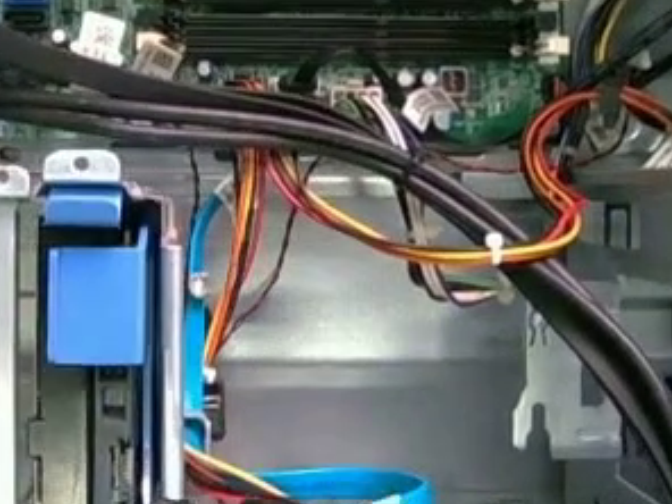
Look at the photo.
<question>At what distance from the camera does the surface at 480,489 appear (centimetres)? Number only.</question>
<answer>37.8</answer>
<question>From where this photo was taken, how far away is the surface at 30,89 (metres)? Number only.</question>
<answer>0.268</answer>
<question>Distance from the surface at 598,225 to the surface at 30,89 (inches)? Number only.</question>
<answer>8.0</answer>
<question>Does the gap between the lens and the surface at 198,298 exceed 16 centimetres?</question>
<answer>yes</answer>
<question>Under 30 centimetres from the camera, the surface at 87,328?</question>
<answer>yes</answer>
